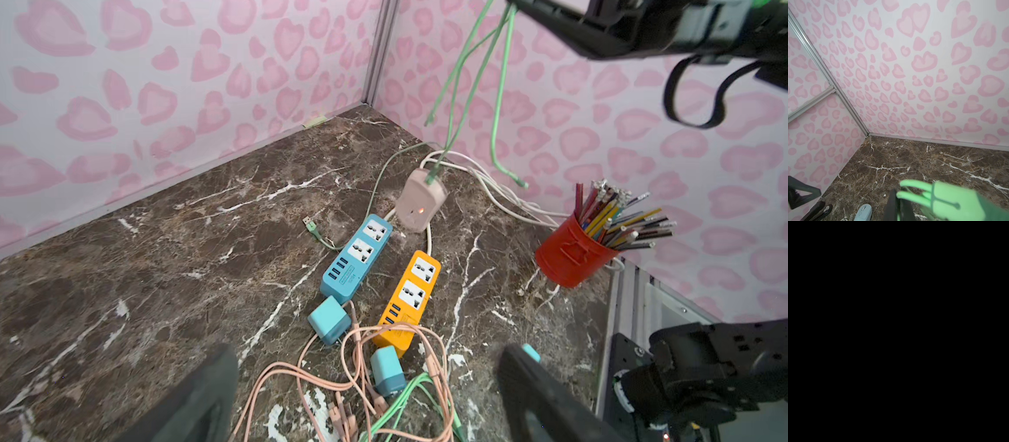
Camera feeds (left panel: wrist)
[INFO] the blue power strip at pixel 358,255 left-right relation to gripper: left
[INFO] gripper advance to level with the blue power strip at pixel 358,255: 0.31 metres
